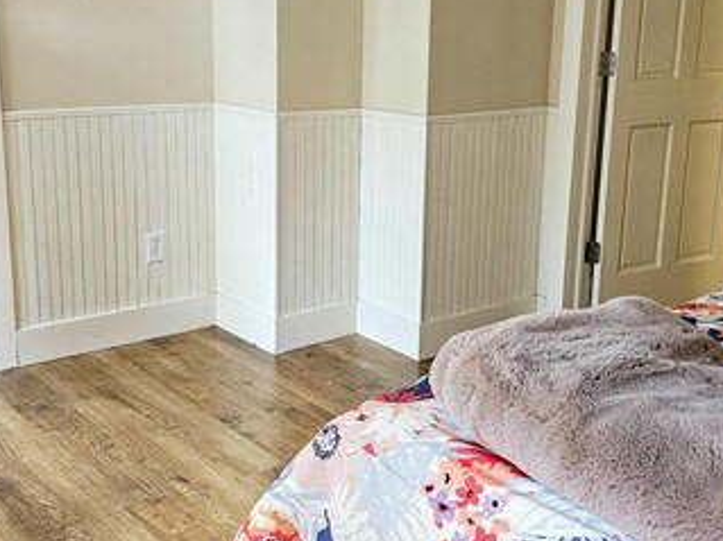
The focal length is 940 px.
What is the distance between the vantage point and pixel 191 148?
357 centimetres

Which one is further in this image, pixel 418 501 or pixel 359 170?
pixel 359 170

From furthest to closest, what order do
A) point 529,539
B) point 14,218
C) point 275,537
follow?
point 14,218
point 275,537
point 529,539

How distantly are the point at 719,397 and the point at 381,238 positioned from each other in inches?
91.1

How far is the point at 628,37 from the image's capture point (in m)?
3.58

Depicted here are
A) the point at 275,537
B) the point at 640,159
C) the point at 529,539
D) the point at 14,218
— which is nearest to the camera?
the point at 529,539

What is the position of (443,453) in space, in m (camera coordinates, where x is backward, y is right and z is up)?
(-1.36, 0.11, -0.26)

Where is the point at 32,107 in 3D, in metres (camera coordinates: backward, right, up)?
(-3.14, -1.12, 0.56)

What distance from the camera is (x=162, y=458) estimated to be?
2.71 metres

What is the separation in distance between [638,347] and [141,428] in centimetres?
184

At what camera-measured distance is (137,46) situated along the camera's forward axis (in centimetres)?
334

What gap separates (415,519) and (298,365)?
2098 millimetres

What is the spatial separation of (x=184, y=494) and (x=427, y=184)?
56.0 inches

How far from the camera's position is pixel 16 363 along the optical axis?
3.30m

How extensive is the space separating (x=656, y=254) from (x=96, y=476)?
2.46 metres

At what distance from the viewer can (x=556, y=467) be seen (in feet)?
4.01

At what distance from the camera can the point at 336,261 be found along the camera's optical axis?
3.66 metres

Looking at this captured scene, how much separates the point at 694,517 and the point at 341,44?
264 cm

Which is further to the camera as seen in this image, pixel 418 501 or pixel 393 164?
pixel 393 164

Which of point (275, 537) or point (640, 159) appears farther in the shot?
point (640, 159)

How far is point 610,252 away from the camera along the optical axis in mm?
3781

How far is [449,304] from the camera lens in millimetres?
3575

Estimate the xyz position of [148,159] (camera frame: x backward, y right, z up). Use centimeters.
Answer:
(-346, -80, 41)
